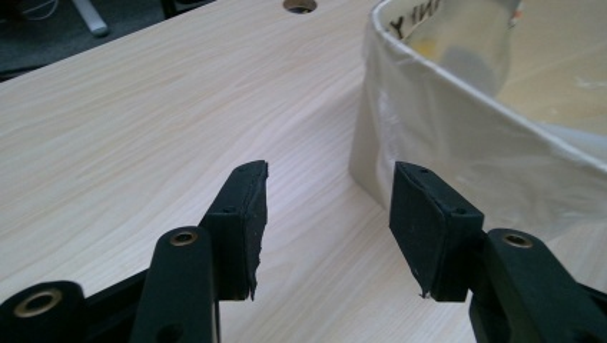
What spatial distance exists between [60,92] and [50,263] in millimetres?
202

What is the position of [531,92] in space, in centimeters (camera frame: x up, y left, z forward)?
(6.7, -19.2, 25.9)

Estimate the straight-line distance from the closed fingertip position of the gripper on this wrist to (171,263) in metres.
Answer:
0.064

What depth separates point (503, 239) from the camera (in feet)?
0.224

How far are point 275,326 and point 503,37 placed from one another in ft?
0.951

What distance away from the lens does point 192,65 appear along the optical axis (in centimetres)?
36.8

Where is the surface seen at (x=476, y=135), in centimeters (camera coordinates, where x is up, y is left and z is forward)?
(1.7, -8.0, 14.4)

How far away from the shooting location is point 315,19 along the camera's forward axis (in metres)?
0.429

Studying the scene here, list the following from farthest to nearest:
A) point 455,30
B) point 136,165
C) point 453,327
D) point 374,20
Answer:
point 136,165 → point 455,30 → point 453,327 → point 374,20

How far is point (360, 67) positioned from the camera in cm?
37.3

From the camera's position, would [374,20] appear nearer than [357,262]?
Yes

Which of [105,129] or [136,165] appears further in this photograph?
[105,129]

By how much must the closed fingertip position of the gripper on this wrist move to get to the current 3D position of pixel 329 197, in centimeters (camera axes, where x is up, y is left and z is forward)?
(-1.5, -1.3, 15.9)

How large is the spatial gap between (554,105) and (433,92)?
0.174 m

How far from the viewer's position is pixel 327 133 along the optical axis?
31.4 cm

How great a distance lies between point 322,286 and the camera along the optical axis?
231mm

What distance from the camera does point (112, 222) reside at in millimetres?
255

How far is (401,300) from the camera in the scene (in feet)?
0.746

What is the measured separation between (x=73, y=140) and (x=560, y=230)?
386 millimetres

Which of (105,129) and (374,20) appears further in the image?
(105,129)

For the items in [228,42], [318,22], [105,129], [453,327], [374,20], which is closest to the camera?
[374,20]

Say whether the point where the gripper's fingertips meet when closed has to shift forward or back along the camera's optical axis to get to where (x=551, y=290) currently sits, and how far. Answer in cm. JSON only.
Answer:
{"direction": "back", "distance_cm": 5.9}

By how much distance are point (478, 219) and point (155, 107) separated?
1.092 feet

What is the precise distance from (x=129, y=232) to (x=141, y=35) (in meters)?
0.280

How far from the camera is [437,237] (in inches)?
3.00

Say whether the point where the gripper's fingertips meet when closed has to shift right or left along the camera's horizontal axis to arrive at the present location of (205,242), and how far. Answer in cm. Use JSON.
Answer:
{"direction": "left", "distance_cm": 3.1}

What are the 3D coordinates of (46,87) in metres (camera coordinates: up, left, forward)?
(0.093, 0.285, 0.341)
